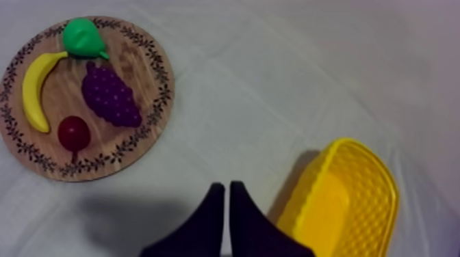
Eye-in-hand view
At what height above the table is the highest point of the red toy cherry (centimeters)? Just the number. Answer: 4.3
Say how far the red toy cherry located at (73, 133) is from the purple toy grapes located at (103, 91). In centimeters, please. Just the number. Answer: 7.1
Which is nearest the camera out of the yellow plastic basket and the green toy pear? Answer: green toy pear
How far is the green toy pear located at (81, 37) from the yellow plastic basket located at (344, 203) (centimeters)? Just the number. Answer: 53.6
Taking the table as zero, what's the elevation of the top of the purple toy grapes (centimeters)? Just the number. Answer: 4.8
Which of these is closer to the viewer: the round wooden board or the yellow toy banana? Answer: yellow toy banana
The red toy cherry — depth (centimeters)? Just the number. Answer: 29.9
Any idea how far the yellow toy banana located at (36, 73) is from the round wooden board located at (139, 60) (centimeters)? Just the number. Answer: 17.5
